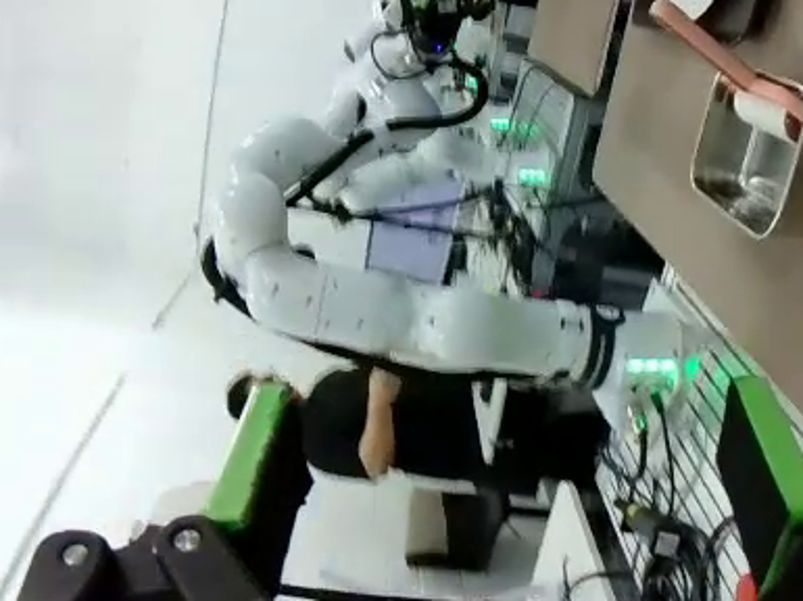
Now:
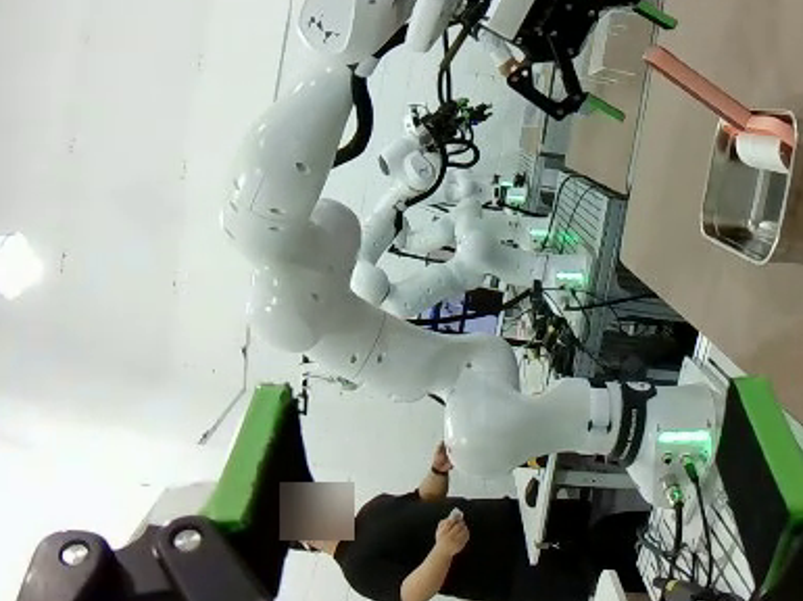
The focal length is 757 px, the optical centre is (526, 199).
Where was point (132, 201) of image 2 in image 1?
[86, 82]
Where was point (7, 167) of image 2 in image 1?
out of view
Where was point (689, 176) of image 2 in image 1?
[673, 109]
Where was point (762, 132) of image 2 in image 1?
[766, 97]
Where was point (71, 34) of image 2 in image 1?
out of view
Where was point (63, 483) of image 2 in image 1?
[20, 374]
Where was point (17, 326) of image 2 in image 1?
out of view
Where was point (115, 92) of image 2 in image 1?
out of view
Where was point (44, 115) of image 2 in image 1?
out of view
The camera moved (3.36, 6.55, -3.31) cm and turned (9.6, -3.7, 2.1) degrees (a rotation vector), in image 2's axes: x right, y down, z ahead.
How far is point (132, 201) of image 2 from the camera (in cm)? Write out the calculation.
Match in image 1: (86, 82)
Lens distortion: too large to triangulate
Depth by eye ≈ 430.9 cm
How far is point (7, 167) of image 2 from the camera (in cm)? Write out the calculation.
Match in image 1: out of view, so can't triangulate
Depth by eye ≈ 411.2 cm
